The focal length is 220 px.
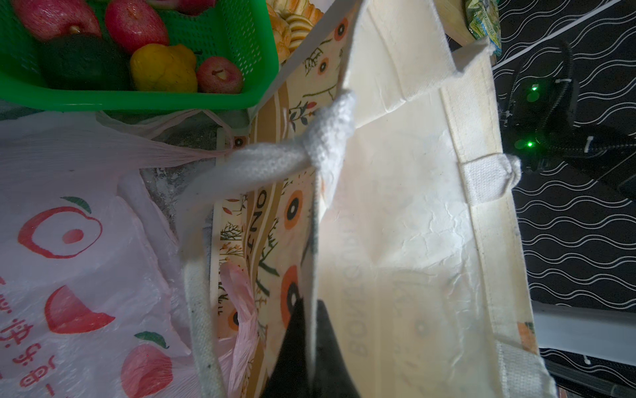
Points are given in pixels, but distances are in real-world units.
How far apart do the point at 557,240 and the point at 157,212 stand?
832 mm

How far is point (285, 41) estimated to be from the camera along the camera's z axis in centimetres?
35.6

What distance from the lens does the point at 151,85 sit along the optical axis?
0.247 meters

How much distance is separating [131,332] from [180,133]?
0.736 ft

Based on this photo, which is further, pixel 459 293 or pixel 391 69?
pixel 459 293

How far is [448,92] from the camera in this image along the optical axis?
18.8 cm

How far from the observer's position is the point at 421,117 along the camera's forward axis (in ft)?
0.680

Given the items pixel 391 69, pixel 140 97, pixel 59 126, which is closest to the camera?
pixel 391 69

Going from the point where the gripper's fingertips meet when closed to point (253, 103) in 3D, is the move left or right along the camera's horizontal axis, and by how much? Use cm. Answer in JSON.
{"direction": "left", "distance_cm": 7.0}

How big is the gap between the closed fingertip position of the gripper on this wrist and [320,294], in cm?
13.7

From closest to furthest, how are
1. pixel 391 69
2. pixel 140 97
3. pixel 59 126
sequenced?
pixel 391 69
pixel 140 97
pixel 59 126

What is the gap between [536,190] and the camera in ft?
1.828

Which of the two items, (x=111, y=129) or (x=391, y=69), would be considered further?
(x=111, y=129)

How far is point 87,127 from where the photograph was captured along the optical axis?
245 mm

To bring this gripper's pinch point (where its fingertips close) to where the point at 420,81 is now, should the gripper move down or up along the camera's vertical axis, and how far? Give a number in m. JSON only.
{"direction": "up", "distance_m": 0.125}

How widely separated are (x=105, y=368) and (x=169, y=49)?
0.327 meters

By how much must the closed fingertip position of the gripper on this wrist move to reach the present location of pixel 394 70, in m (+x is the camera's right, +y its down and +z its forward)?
(0.061, -0.130, 0.069)

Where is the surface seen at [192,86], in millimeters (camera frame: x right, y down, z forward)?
(-146, -114, 271)

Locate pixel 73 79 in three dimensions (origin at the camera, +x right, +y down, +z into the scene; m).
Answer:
(-0.227, -0.094, 0.210)

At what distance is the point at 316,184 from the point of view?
84mm

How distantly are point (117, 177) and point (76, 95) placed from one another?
3.80 inches

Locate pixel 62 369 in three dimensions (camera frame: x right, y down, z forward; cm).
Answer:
(-24.1, 16.5, 21.5)

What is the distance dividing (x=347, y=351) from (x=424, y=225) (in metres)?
0.142

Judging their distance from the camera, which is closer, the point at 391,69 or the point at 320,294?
the point at 391,69

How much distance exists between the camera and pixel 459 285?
22.8 centimetres

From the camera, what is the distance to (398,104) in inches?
7.50

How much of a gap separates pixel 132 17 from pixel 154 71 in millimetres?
61
